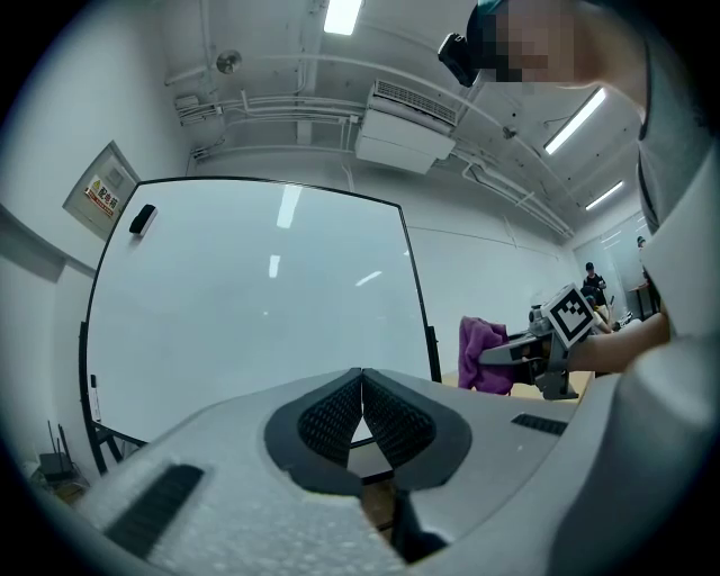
Distance, the point at (375,231) to the point at (235,162)?
A) 276.9 cm
B) 193.2 cm
B) 193.2 cm

Tell me how far into the scene the point at (496,216) sits, measured from the camera.
A) 63.4 cm
B) 214.7 cm
C) 34.4 cm
D) 116.6 cm
B) 214.7 cm

Guess how far the point at (368,306) is from the lens.
A) 92.0 cm
B) 54.7 cm
B) 54.7 cm

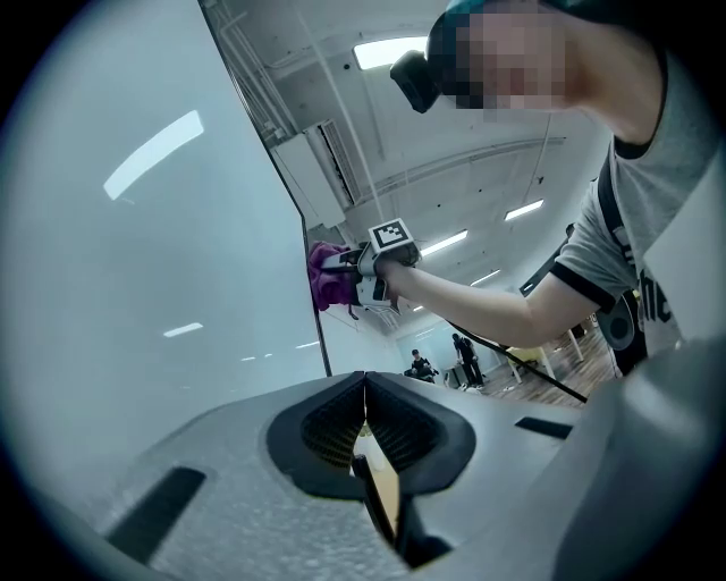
Distance, the point at (229,182) to the point at (413,160)?
A) 263.4 cm
B) 517.9 cm
A) 263.4 cm

Tell me how far into the scene the point at (413,160) sits, measured from the camera.
A) 393.7 cm
B) 761.8 cm
C) 203.4 cm
C) 203.4 cm

Guess how far the point at (229,182) is from the lens.
A) 10.8 cm
B) 15.7 cm
B) 15.7 cm

